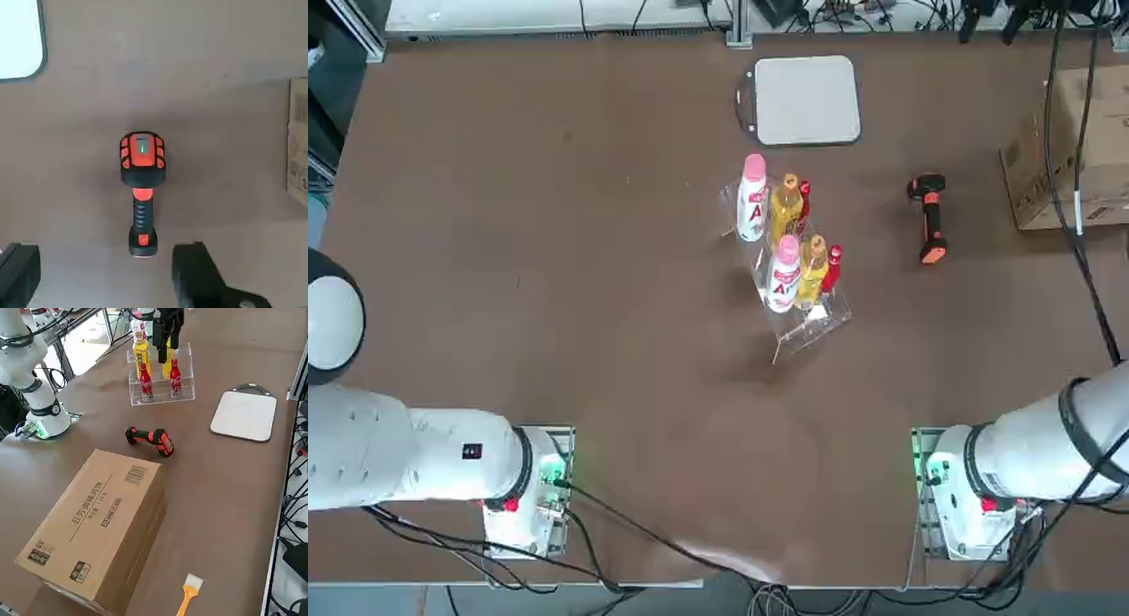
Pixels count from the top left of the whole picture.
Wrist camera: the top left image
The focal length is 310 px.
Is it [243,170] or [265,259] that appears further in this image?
[265,259]

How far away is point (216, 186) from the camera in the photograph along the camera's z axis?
0.564 m

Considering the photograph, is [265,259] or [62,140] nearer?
[62,140]

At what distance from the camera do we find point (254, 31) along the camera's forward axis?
505 mm

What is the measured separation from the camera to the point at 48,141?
1.709 feet

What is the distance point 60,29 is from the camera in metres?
0.479

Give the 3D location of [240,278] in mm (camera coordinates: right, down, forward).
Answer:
(166, 239, 615)

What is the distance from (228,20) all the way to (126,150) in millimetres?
261

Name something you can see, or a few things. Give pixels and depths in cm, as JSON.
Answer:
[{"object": "barcode scanner", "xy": [141, 188], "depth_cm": 45.4}]

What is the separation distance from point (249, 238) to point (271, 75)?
296mm

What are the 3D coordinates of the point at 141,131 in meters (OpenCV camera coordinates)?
(-0.023, -0.038, 0.527)

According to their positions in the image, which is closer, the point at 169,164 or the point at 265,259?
the point at 169,164

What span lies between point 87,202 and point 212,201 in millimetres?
224

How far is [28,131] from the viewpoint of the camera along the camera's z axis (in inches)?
20.25

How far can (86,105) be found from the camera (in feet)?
1.676

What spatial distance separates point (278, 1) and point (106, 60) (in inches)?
11.13

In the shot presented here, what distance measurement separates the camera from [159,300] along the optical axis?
2.016 feet

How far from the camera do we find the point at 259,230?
59.2 centimetres
